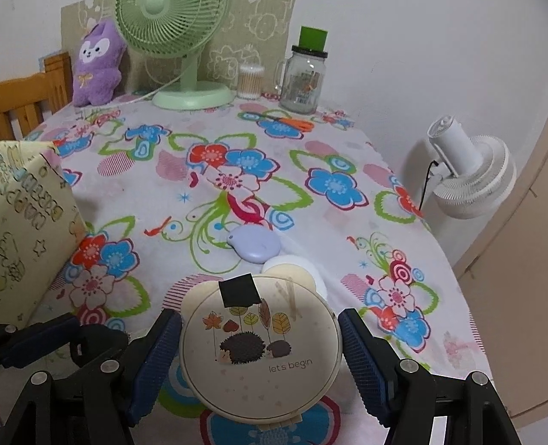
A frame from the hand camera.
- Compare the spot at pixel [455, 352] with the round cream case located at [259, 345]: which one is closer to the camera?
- The round cream case located at [259, 345].
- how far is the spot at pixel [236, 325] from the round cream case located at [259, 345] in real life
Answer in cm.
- 1.5 centimeters.
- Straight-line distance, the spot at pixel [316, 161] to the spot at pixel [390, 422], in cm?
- 33.7 centimeters.
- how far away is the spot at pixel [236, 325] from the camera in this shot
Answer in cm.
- 11.1 centimeters.
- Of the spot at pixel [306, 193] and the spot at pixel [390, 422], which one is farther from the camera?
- The spot at pixel [306, 193].
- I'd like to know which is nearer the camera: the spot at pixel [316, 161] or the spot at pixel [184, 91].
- The spot at pixel [316, 161].
